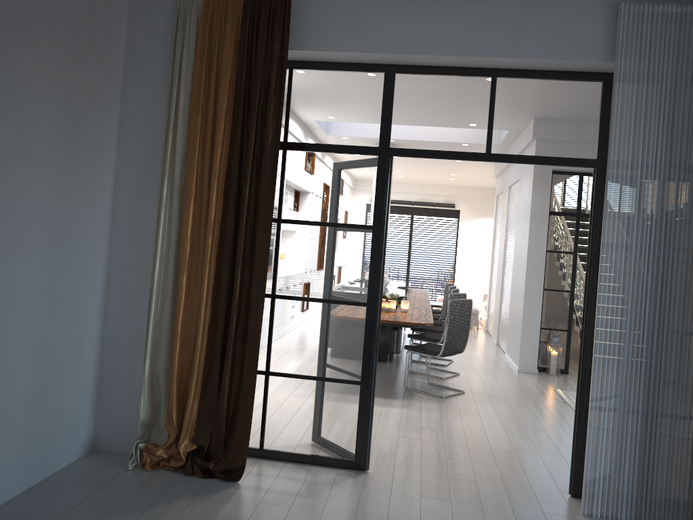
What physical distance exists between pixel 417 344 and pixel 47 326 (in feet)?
22.6

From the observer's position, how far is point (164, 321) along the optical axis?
12.6 ft

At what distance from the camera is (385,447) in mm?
4475

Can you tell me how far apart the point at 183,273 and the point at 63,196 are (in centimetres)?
83

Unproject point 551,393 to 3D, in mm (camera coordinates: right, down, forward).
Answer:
(2326, 1684, 6793)

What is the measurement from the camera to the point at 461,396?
629 centimetres

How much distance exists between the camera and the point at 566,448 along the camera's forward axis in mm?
4797

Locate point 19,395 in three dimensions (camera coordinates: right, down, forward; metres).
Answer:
(-1.74, 0.80, 3.20)

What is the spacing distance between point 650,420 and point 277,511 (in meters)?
2.20

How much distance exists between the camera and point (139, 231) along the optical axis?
3968 mm

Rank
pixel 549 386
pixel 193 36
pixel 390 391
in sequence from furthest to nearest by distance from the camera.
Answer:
pixel 549 386
pixel 390 391
pixel 193 36

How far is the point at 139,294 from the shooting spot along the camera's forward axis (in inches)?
156

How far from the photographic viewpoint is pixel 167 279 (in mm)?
3860

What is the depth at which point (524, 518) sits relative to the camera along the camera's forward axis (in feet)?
11.3

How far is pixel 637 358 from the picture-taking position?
353 centimetres

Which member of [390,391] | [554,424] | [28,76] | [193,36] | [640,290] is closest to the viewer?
[28,76]

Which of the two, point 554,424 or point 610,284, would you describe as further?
point 554,424

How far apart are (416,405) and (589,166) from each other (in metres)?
2.98

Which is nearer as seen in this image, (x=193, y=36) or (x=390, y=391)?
(x=193, y=36)

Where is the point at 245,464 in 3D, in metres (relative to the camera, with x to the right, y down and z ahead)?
(-0.61, 1.33, 3.62)

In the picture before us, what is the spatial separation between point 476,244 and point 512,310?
7.58m

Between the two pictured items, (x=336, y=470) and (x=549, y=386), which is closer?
(x=336, y=470)

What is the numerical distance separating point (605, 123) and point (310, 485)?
292 cm
